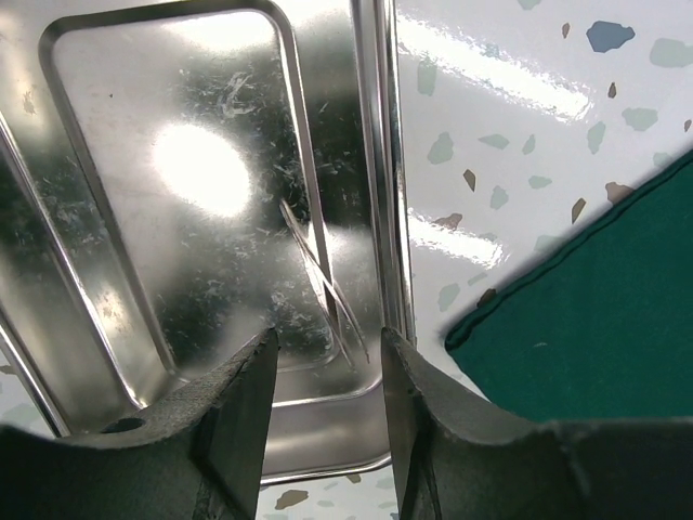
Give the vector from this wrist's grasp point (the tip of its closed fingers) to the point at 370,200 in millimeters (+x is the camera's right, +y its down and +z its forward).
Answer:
(16, -52, 42)

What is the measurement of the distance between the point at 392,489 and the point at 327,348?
0.129m

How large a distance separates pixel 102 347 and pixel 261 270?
9.4 cm

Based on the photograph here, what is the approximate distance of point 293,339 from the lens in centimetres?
21.8

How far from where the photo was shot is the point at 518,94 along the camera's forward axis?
176 mm

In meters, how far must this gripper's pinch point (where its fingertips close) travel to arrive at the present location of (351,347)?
0.079

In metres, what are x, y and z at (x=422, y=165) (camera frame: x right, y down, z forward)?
(0.031, -0.043, 0.186)

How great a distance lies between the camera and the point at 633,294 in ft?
0.730

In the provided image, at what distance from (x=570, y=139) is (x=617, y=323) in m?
0.111

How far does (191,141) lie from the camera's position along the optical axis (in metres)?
0.171

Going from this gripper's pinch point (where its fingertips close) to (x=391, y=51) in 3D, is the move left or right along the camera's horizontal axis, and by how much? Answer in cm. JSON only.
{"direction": "right", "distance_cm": 1.9}

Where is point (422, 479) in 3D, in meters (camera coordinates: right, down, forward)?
(0.012, 0.037, 0.071)

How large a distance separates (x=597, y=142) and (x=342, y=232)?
12.1cm

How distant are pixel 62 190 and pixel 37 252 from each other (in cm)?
3.3

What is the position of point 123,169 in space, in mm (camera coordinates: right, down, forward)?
(-95, -39, 174)

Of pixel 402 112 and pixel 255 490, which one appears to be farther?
pixel 402 112

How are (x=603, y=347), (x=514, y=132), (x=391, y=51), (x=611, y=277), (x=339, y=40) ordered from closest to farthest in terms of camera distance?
(x=391, y=51)
(x=339, y=40)
(x=514, y=132)
(x=611, y=277)
(x=603, y=347)

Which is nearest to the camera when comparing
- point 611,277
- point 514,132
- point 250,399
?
point 250,399

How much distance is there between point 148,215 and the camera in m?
0.183

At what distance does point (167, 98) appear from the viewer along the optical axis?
0.535 feet

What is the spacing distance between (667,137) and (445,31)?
11.4cm

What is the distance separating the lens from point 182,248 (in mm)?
191

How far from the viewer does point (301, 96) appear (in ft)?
0.550

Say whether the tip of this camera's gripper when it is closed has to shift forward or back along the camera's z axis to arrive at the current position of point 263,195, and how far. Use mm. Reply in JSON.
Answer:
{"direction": "forward", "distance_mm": 35}

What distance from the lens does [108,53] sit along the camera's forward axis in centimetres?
15.5

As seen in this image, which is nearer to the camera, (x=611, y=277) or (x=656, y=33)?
(x=656, y=33)
